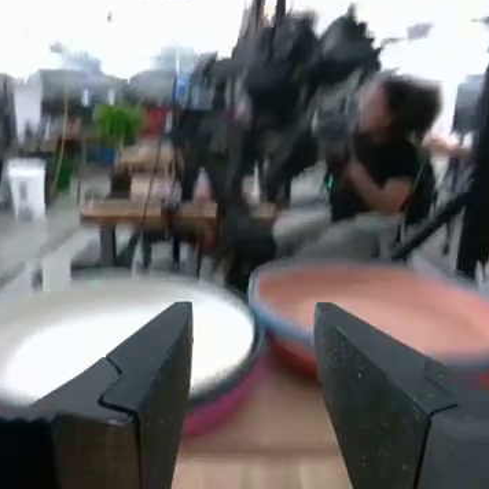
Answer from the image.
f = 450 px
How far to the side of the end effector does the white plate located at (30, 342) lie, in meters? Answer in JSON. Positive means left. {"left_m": 0.141}
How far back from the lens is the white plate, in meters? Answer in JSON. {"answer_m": 0.308}
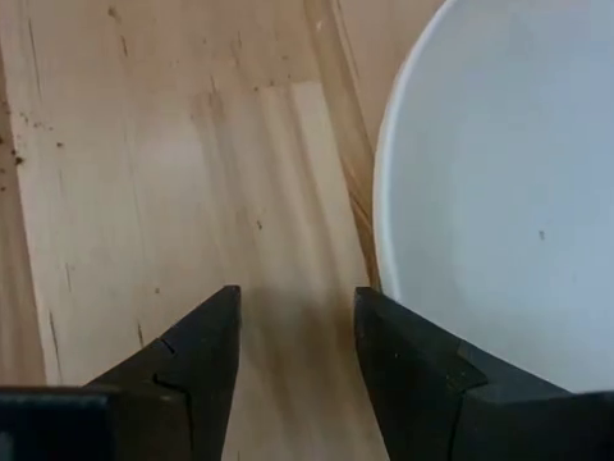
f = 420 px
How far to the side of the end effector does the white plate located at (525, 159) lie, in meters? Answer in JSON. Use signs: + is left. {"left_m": -0.067}
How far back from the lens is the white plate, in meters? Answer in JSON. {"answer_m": 0.122}
